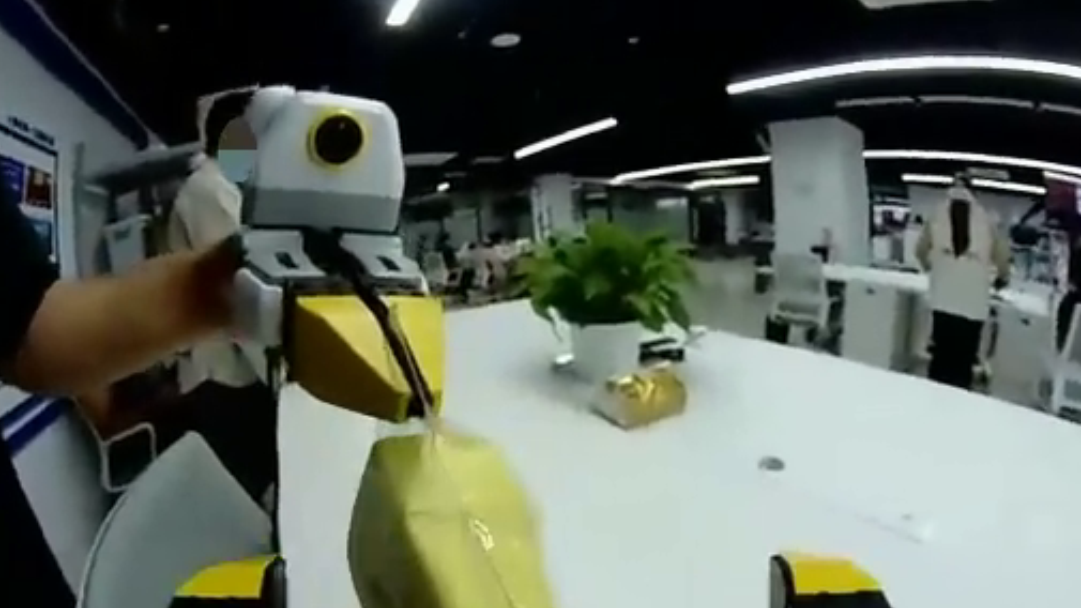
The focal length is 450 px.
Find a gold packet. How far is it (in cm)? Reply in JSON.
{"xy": [638, 399], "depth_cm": 69.9}
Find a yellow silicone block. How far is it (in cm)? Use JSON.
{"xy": [448, 574], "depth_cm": 9.1}
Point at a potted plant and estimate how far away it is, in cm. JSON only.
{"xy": [615, 281], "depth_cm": 81.3}
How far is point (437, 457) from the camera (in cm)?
10.8
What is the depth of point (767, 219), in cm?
474.2
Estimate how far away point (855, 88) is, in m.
3.15
